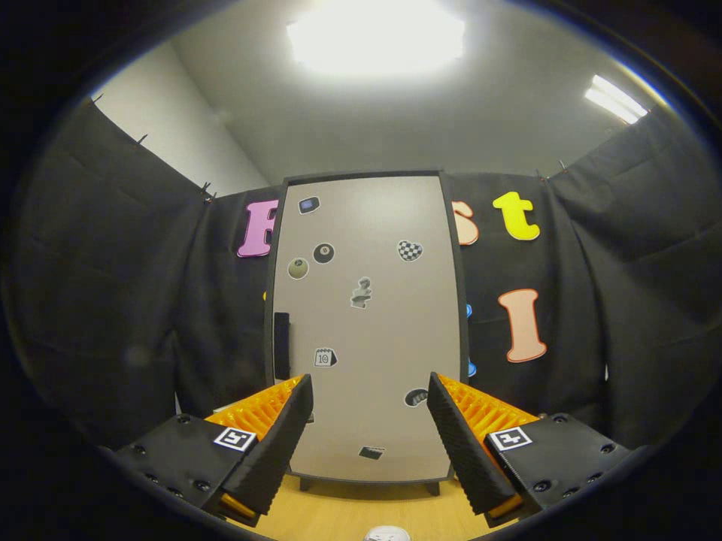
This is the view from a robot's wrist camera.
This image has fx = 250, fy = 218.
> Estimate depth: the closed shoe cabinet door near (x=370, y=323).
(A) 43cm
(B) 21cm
A
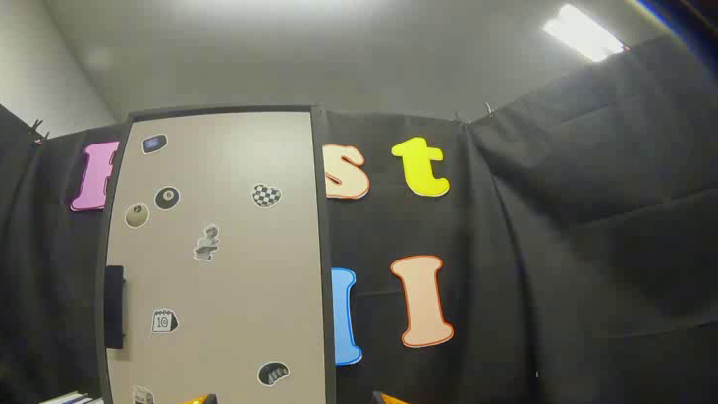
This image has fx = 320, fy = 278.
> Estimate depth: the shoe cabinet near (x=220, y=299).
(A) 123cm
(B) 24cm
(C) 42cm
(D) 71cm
C
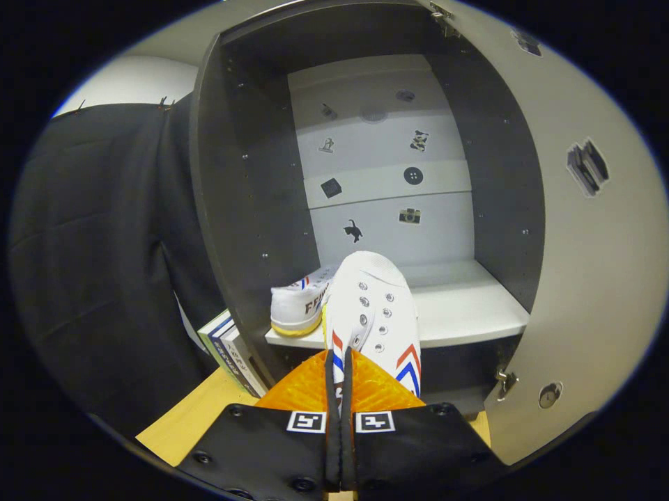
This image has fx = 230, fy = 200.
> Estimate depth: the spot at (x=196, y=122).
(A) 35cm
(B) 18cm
B
